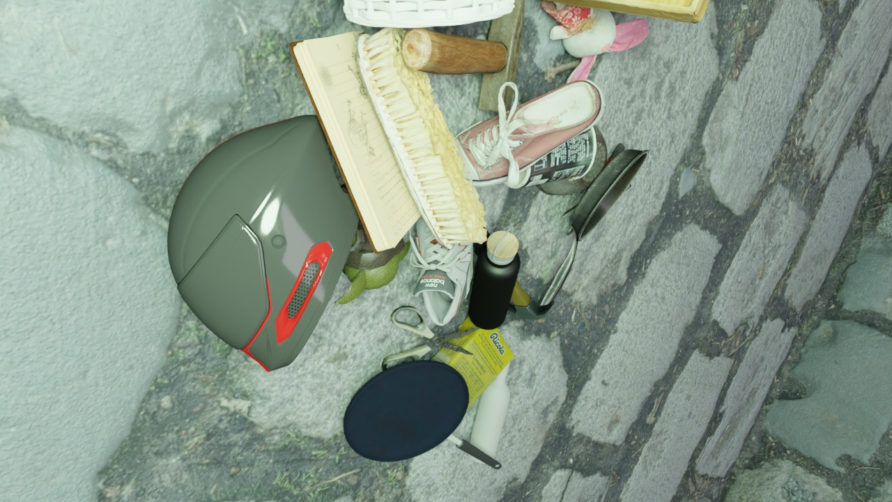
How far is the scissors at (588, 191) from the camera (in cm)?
118.1
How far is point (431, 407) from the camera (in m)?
1.012
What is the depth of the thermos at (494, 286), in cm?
93.2
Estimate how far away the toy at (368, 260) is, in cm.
80.7
